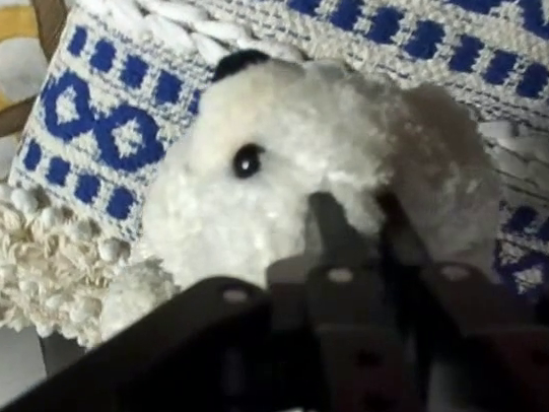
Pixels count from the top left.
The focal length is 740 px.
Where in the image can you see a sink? There isn't a sink in this view.
Where in the image do you see a bear, and how far from the camera (in centimeters)? 258,172, 18.4cm
